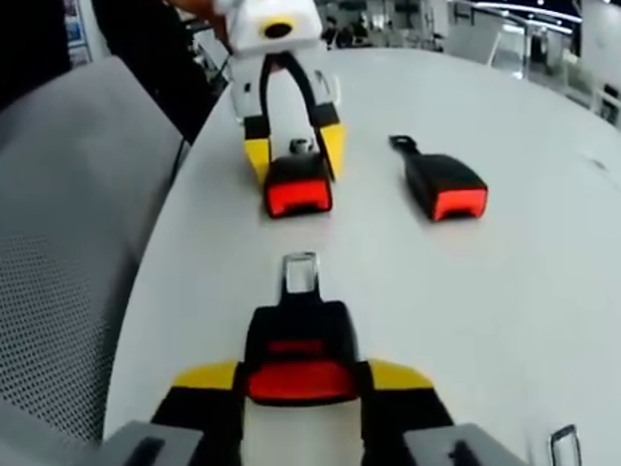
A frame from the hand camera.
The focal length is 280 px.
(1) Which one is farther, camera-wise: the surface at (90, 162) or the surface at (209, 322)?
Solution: surface at (90, 162)
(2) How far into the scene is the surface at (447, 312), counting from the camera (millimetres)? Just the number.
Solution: 141
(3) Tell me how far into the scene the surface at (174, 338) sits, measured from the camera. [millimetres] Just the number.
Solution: 144
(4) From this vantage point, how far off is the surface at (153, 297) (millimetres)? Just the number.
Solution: 168
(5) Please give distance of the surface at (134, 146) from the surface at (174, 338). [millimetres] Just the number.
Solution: 244
